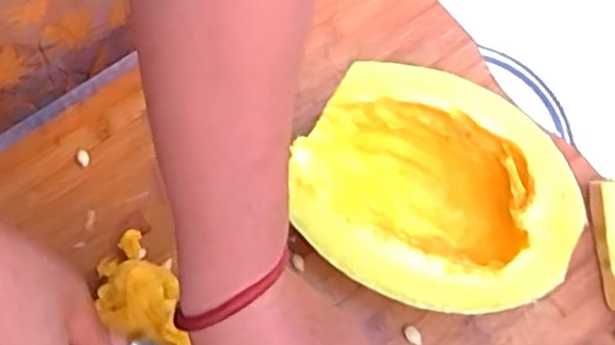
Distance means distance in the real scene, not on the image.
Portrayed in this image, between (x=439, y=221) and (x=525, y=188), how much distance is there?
0.062 metres

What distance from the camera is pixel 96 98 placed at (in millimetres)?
518

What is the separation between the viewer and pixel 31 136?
20.16 inches

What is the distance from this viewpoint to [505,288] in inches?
17.12

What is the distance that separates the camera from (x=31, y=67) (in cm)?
66.8

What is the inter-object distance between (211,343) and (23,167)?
243mm

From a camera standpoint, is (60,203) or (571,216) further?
(60,203)

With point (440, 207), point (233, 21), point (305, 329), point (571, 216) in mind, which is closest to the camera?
point (233, 21)

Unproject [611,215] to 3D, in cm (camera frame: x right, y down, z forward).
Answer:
(20.2, 2.7, 49.5)

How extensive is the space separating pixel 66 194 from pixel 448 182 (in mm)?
260

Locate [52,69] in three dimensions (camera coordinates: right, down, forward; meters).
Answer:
(-0.246, -0.100, 0.689)

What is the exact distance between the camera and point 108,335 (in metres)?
0.393

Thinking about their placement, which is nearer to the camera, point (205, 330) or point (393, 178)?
point (205, 330)

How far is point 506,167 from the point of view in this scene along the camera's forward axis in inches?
17.79

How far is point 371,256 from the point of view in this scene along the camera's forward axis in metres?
0.442

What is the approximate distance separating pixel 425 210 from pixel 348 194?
5.3 cm

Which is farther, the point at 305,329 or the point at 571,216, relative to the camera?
the point at 571,216

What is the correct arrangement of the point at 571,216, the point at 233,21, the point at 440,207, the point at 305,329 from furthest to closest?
the point at 440,207, the point at 571,216, the point at 305,329, the point at 233,21

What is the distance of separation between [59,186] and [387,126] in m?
0.229

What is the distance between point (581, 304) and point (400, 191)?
13.7 cm

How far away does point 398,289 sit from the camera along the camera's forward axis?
43.9 centimetres

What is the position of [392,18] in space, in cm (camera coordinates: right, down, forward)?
(6.4, -11.7, 54.3)

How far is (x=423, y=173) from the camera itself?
491 millimetres
